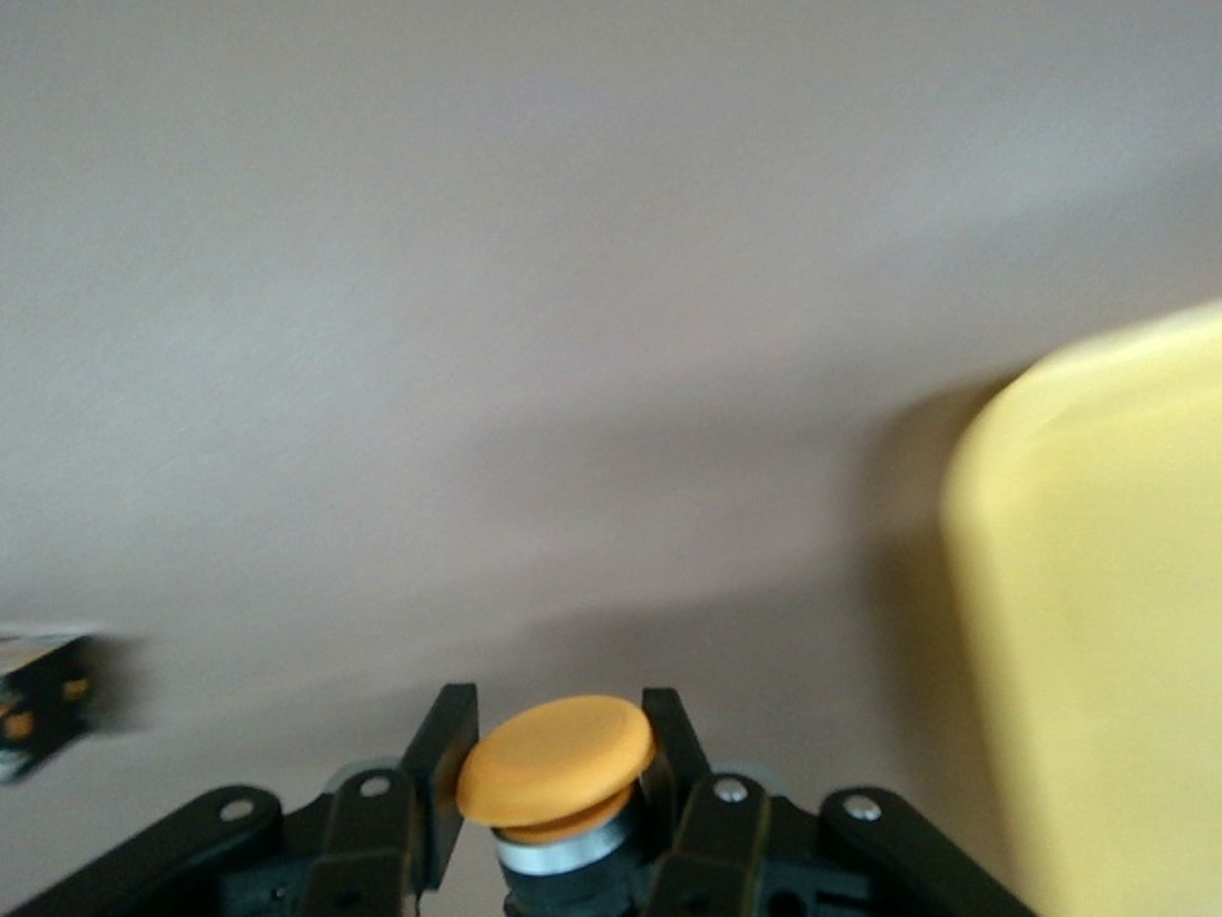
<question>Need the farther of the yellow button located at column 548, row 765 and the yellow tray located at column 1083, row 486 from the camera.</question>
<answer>It's the yellow tray.</answer>
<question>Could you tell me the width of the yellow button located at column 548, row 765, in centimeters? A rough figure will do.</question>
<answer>4cm or so.</answer>
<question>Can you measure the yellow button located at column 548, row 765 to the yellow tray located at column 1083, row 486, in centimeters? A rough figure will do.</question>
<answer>Around 19cm, point to point.</answer>
